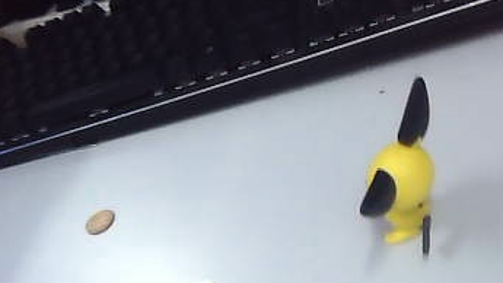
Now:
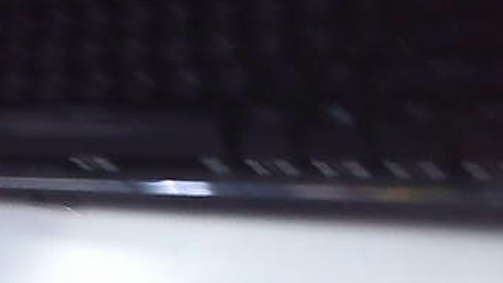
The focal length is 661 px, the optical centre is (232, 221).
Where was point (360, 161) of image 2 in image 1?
[222, 68]
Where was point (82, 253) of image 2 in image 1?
[102, 160]
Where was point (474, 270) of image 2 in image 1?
[288, 105]
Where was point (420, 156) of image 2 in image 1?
[248, 57]
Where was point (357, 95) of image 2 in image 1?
[217, 39]
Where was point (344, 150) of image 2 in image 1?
[214, 65]
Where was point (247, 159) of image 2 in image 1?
[174, 87]
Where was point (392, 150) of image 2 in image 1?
[235, 58]
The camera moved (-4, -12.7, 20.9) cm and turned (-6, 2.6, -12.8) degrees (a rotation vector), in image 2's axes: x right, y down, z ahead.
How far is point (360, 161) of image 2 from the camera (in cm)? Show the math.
In image 1: (222, 68)
Lens distortion: small
Without the rotation = (222, 68) rotated by (6, -2.6, 12.8) degrees = (235, -8)
Shift in y = -8 - 161 = -169 px
Pixels from centre = -8 - 221 = -229 px
Depth = (focal length · move down - pixels from centre · move ahead) / shift = (661 · (-12.7) - (-229) · 20.9) / (-169) = (-8394.7 - (-4786.1)) / (-169) = -3608.6 / (-169) = 21.4 cm
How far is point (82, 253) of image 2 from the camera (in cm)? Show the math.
In image 1: (102, 160)
Lens distortion: small
Without the rotation = (102, 160) rotated by (6, -2.6, 12.8) degrees = (93, 57)
Shift in y = 57 - 253 = -196 px
Pixels from centre = 57 - 221 = -164 px
Depth = (focal length · move down - pixels from centre · move ahead) / shift = (661 · (-12.7) - (-164) · 20.9) / (-196) = (-8394.7 - (-3427.6)) / (-196) = -4967.1 / (-196) = 25.3 cm
